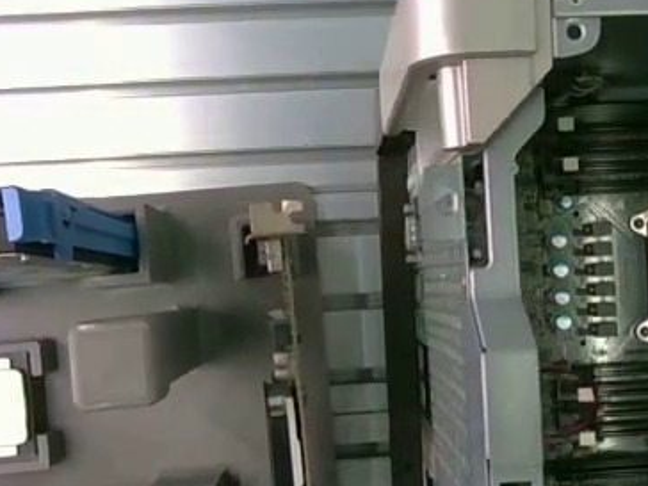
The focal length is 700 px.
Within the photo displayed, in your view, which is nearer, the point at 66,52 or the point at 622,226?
the point at 622,226

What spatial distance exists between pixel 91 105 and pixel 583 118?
25.9 centimetres

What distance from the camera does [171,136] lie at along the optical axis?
38.2 centimetres

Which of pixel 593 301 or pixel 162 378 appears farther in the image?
pixel 593 301

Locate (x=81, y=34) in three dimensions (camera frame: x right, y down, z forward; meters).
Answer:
(-0.131, -0.113, 0.387)

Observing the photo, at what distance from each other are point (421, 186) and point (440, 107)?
9.8 cm

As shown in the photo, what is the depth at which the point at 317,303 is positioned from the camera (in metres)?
0.374

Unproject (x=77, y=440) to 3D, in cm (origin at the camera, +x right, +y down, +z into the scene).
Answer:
(-12.8, 10.3, 36.3)

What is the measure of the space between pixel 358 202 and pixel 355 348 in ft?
0.257

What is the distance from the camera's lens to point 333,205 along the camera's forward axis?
0.379 metres

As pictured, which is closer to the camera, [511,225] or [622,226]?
[511,225]

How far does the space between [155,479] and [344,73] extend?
0.778 feet

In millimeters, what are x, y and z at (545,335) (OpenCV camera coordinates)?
(114, 48, 354)

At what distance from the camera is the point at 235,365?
0.366 metres

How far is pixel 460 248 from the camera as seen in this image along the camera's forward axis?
0.757 ft

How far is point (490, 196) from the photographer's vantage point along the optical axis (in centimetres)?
22.5

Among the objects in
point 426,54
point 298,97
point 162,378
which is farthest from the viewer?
point 298,97

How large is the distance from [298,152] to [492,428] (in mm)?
214

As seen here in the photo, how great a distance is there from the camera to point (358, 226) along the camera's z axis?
378 mm

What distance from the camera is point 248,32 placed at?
15.19 inches

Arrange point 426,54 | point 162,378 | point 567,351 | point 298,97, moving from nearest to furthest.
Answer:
point 426,54 < point 162,378 < point 567,351 < point 298,97

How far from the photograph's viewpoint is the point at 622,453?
13.75 inches

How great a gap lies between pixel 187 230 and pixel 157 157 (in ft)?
0.145
